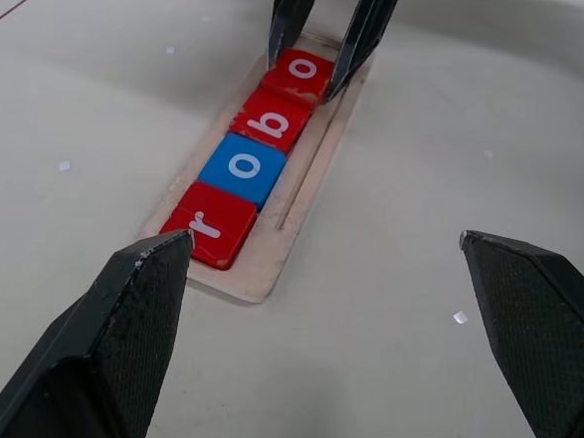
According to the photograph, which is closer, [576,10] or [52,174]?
[52,174]

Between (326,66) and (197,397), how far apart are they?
0.553 feet

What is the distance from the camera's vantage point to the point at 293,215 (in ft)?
0.537

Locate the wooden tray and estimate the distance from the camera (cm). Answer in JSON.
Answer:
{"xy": [274, 265], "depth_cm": 15.2}

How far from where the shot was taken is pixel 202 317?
0.140 metres

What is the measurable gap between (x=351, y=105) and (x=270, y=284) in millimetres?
105

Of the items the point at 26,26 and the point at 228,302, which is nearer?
the point at 228,302

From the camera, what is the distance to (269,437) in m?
0.124

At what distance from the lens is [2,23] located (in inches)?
8.29

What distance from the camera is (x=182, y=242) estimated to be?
93mm

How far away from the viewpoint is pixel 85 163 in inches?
6.74

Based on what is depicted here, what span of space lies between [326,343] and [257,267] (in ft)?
0.126

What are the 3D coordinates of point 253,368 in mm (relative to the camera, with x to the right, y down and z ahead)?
(-13, 51, 133)

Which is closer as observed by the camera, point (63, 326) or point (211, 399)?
point (63, 326)

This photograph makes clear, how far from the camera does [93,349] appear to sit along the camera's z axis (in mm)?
56

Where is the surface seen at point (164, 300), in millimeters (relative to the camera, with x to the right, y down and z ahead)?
(-26, 17, 81)

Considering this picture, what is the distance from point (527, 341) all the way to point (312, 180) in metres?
0.113

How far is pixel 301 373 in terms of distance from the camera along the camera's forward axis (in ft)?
0.440
